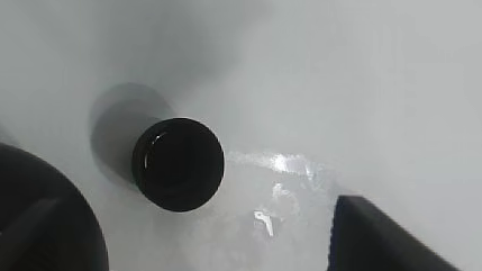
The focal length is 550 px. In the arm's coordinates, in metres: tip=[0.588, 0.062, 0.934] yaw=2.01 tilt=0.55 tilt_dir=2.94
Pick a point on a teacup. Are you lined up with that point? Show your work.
Teacup: pixel (178, 164)
Going straight down, the gripper lands at: (66, 172)
Offset right in the image ≈ 0.057 m
Offset up in the image ≈ 0.005 m
Image right, in the arm's axes = (cos(yaw), sin(yaw)) = (cos(2.01), sin(2.01)) = (-0.425, 0.905)
Image up, in the arm's axes = (-sin(yaw), cos(yaw)) = (-0.905, -0.425)
Move = offset right × image right + offset up × image up = 0.057 × (-0.425, 0.905) + 0.005 × (-0.905, -0.425) = (-0.029, 0.049) m
New position = tip + move = (0.588, 0.062) + (-0.029, 0.049) = (0.559, 0.111) m
Distance to move = √((-0.029)² + 0.049²) = 0.057 m
Lined up (within 0.02 m)? 0.057 ≥ 0.02, so no
